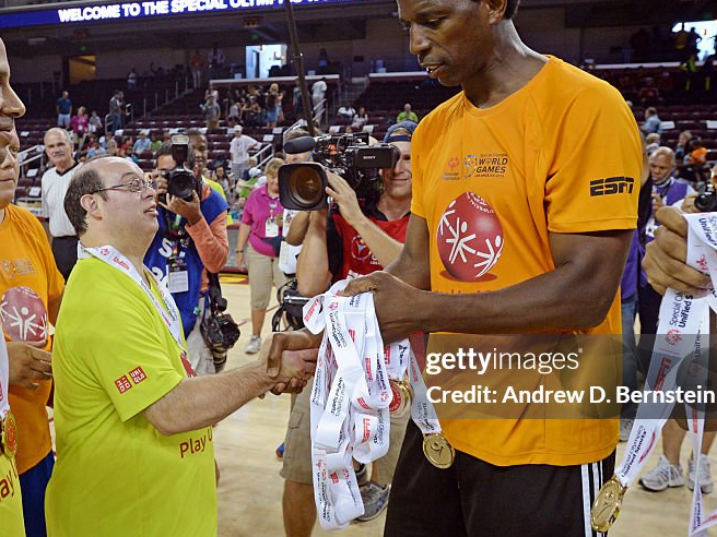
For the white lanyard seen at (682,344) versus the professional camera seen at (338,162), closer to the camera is the white lanyard.
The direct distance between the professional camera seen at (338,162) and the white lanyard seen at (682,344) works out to 3 feet.
